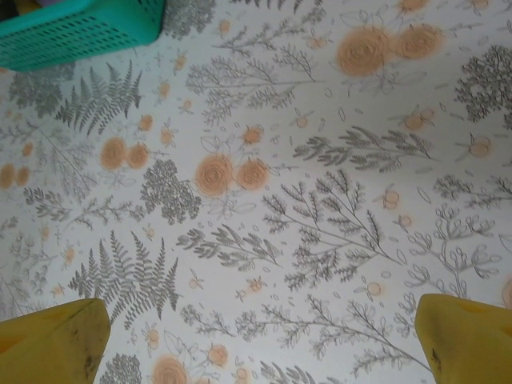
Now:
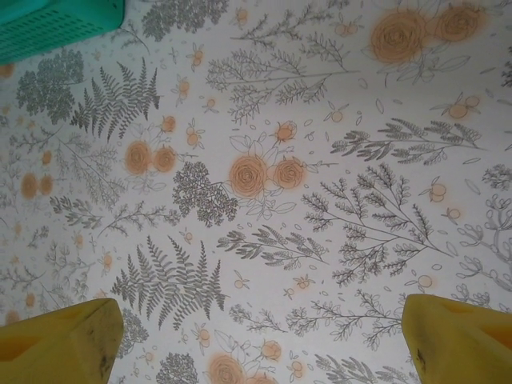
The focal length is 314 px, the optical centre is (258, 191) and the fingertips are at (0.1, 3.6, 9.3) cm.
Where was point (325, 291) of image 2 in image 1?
[276, 295]
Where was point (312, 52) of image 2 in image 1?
[284, 62]
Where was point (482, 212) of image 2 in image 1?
[431, 220]
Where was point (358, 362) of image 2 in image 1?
[302, 371]
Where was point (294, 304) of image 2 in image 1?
[244, 307]
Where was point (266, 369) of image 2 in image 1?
[210, 375]
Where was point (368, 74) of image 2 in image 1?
[333, 85]
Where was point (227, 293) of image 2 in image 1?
[181, 292]
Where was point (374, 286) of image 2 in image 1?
[324, 291]
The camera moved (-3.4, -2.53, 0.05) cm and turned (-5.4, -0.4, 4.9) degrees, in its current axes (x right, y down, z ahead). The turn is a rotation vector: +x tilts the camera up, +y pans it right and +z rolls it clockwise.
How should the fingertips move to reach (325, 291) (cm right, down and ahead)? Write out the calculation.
Match in image 1: (276, 295)
Lens distortion: small
With the camera's turn undone = (276, 295) rotated by (5.4, 0.4, -4.9) degrees = (285, 261)
Disparity in x = 285 - 325 = -40 px
Pixels from centre = 285 - 258 = 27 px
Depth = (focal length * move right - pixels from centre * move ahead) / disparity = (314 * (-3.4) - 27 * 0.05) / (-40) = (-1067.6 - 1.35) / (-40) = -1068.95 / (-40) = 26.7 cm
Right of the camera = (x - centre x) * depth / focal length = (325 - 258) * 26.7 / 314 = 5.7 cm
Down from the camera = (y - centre y) * depth / focal length = (291 - 191) * 26.7 / 314 = 8.5 cm
Offset = (right, down, depth) - fingertips = (5.7, 8.5, 26.7) - (0.1, 3.6, 9.3) = (5.6, 4.9, 17.4) cm
If I closed now, would that point be between the fingertips? no
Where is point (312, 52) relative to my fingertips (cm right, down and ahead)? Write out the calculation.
Match in image 1: (284, 62)
Lens distortion: small
With the camera's turn undone = (284, 62) rotated by (5.4, 0.4, -4.9) degrees = (275, 24)
Disparity in x = 275 - 312 = -37 px
Pixels from centre = 275 - 258 = 17 px
Depth = (focal length * move right - pixels from centre * move ahead) / disparity = (314 * (-3.4) - 17 * 0.05) / (-37) = (-1067.6 - 0.85) / (-37) = -1068.45 / (-37) = 28.9 cm
Right of the camera ≈ 5.0 cm
Down from the camera ≈ -13.0 cm
Offset = (right, down, depth) - fingertips = (5.0, -13.0, 28.9) - (0.1, 3.6, 9.3) = (4.9, -16.6, 19.6) cm
If I closed now, would that point be between the fingertips? no
